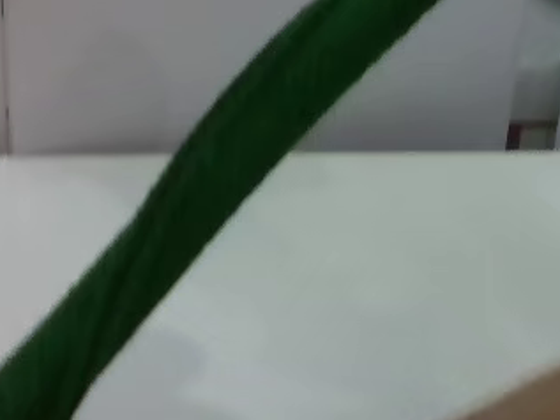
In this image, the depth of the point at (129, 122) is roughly 30.6 inches.
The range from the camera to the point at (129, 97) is 30.3 inches.
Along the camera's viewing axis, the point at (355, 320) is 22.3 inches out.
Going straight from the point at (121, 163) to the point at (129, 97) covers 2.1 inches.
